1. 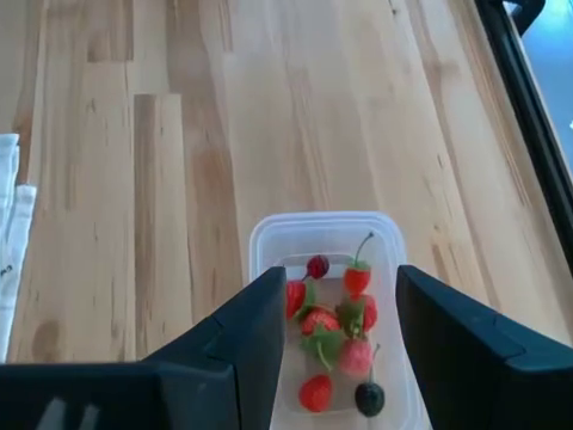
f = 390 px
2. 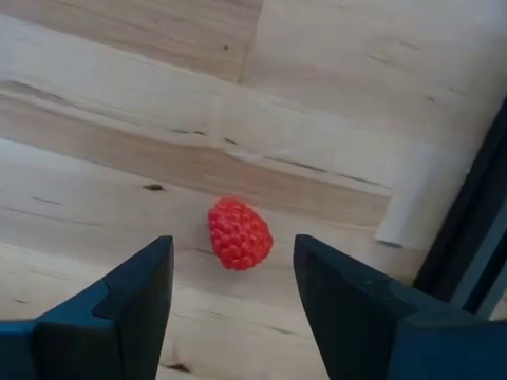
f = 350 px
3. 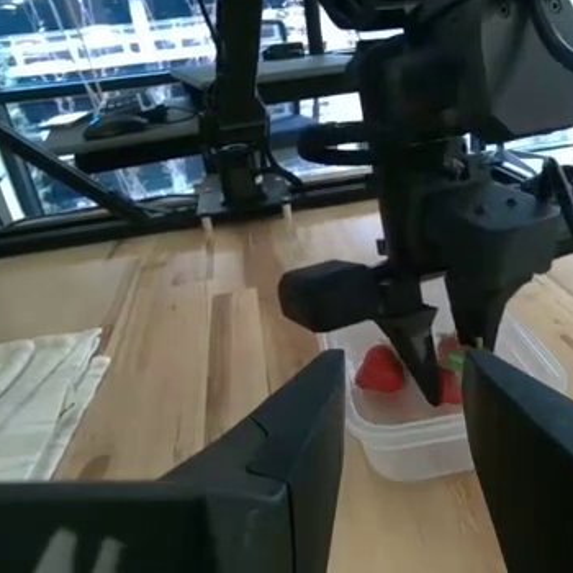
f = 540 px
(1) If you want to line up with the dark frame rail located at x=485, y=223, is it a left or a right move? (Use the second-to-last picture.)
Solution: Right.
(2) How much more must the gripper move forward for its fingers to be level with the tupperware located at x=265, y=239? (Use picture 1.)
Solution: ~21.9 cm.
